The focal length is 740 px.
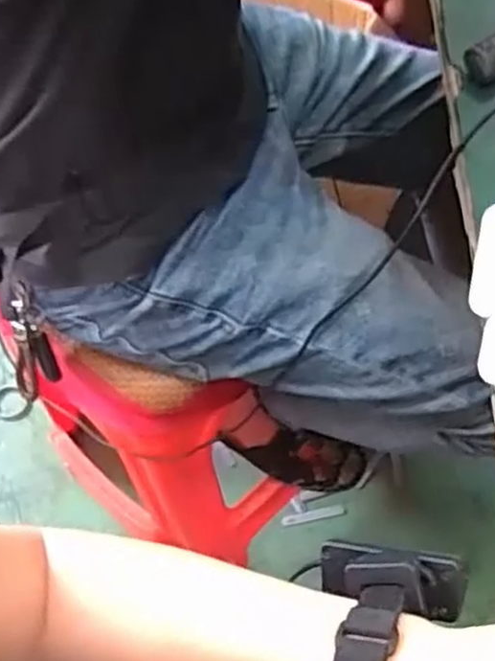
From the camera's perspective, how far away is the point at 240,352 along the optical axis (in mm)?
641

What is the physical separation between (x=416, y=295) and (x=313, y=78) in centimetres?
31.3

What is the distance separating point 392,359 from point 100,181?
0.825 ft

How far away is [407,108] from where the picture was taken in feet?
2.796

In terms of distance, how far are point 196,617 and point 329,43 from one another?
0.663m

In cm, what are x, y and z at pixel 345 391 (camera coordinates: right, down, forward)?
(8.4, 5.4, 63.2)

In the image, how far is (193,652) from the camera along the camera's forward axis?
0.323 metres

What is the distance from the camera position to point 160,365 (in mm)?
691

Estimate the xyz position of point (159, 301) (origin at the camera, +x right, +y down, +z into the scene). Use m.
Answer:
(-0.066, -0.017, 0.628)

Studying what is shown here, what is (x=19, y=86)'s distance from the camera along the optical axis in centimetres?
52.8

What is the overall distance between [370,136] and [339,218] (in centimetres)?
22.6

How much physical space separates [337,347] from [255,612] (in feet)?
1.020

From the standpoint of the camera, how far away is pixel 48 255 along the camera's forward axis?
0.622 m

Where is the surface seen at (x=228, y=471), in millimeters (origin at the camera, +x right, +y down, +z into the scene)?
(-28, 227, 1176)

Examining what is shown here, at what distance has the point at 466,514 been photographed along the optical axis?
1079mm

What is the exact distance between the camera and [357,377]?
61.8 centimetres

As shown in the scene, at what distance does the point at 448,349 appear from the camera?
599 millimetres
